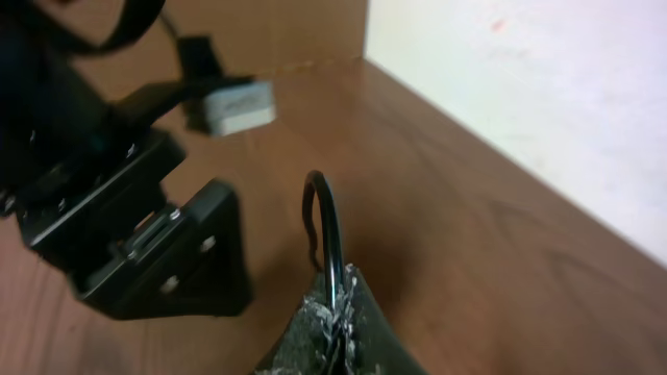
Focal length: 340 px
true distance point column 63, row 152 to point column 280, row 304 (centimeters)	25.5
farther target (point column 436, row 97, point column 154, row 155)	point column 436, row 97
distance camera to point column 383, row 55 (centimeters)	76.9
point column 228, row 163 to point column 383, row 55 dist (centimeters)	45.5
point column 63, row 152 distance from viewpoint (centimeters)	13.0
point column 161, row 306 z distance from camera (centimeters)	13.6
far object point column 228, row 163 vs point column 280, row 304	point column 228, row 163
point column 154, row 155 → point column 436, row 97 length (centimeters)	59.6
